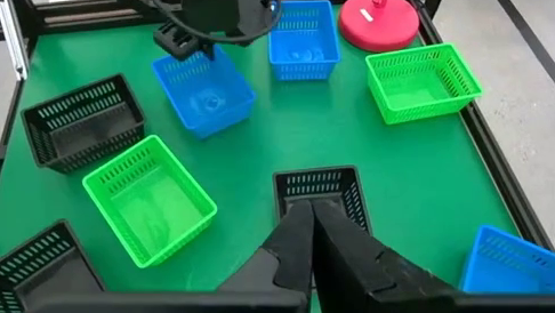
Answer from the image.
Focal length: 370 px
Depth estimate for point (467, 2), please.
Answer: 2.04 meters.
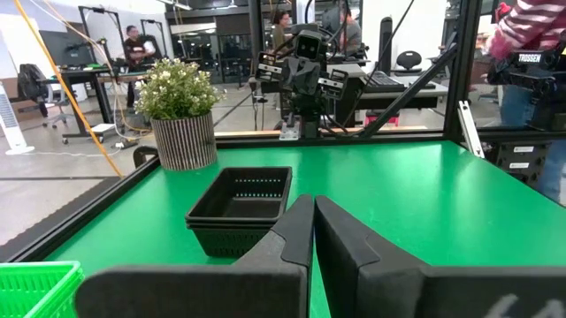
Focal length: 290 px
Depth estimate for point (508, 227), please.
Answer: 0.39 meters.
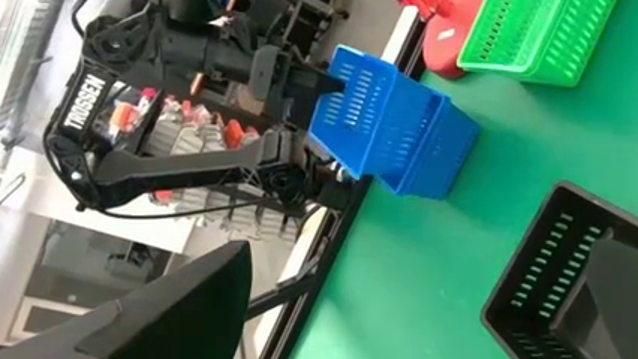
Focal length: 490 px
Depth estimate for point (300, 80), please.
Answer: 0.56 meters.
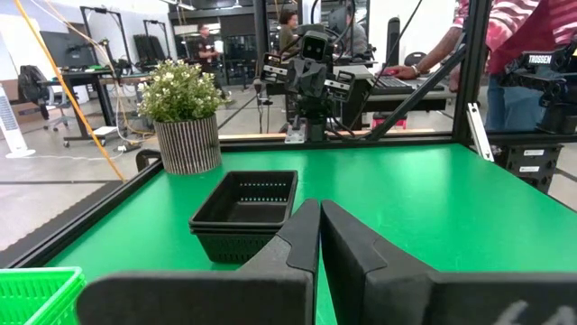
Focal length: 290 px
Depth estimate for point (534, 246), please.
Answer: 0.36 meters.
